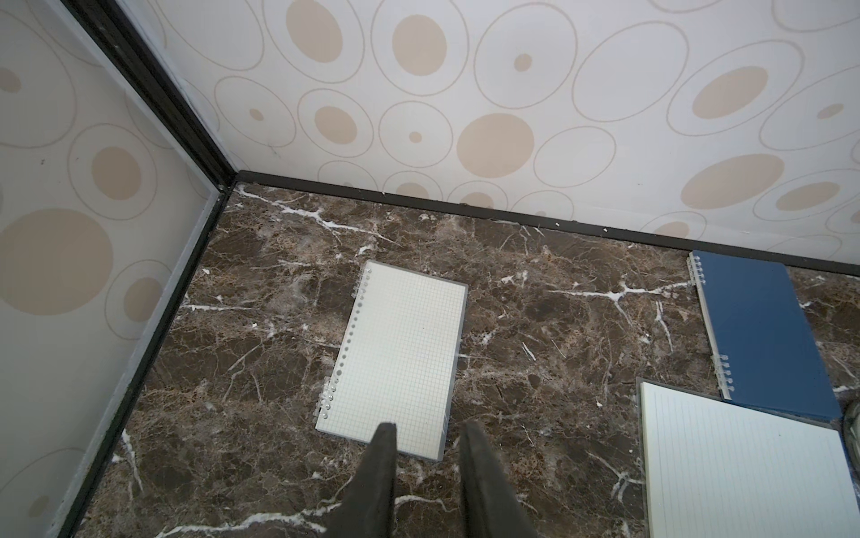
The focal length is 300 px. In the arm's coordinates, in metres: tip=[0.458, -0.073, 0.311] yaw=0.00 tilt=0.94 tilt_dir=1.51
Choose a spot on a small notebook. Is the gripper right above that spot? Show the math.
Small notebook: at (396, 359)
Spot straight below the gripper: (407, 433)
Offset right in the picture: about -0.016 m
Offset up in the picture: about 0.079 m
Picture right, in the arm's axes = (cos(yaw), sin(yaw)) = (cos(0.00), sin(0.00)) = (1.000, 0.000)
Picture up, in the arm's axes = (-sin(yaw), cos(yaw)) = (0.000, 1.000)
Move = offset right * picture right + offset up * picture up = -0.016 * (1.000, 0.000) + 0.079 * (0.000, 1.000) = (-0.016, 0.079) m
Goal = tip + move = (0.458, -0.073) + (-0.016, 0.079) = (0.442, 0.006) m
Length of the move = sqrt((-0.016)^2 + 0.079^2) = 0.081 m
Lined up (within 0.02 m)? 0.081 >= 0.02, so no
